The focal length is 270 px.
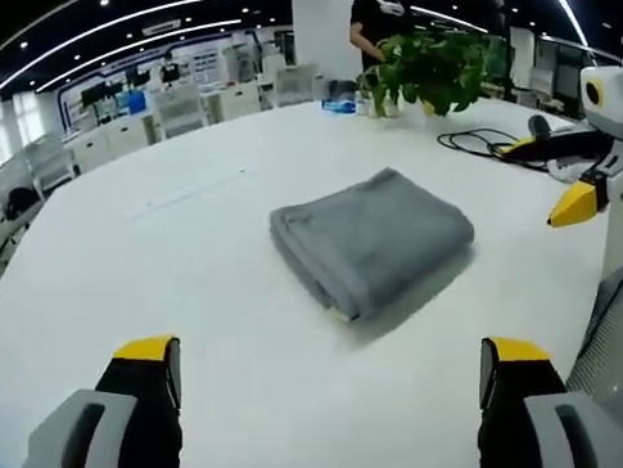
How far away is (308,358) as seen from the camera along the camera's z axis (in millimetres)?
211

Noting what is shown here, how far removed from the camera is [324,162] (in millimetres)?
532

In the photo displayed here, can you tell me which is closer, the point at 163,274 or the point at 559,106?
the point at 163,274

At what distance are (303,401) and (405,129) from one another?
724mm

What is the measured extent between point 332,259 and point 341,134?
525mm

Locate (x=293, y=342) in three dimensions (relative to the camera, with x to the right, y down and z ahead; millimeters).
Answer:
(-17, 94, 224)

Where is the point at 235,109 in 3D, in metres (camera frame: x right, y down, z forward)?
(-0.788, -1.219, 2.464)

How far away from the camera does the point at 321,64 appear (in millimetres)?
3060

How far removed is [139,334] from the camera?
0.766 ft

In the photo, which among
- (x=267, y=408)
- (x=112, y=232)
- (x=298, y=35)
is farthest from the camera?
(x=298, y=35)

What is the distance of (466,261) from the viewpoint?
0.895 ft

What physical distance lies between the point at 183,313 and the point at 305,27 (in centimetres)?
402.2

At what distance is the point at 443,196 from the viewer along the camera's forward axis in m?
0.39

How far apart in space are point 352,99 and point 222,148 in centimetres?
48.2

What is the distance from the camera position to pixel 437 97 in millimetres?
572

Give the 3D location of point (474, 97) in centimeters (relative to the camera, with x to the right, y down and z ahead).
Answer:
(41.2, -35.1, 54.4)

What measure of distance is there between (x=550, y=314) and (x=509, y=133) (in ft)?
2.47

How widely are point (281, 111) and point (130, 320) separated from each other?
3.256ft

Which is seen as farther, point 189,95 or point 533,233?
point 189,95

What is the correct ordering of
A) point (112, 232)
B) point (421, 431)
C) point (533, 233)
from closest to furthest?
point (421, 431)
point (533, 233)
point (112, 232)

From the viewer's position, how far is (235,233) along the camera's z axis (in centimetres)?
36.4

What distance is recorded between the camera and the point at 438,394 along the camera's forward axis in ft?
0.54

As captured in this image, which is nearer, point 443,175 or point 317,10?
point 443,175
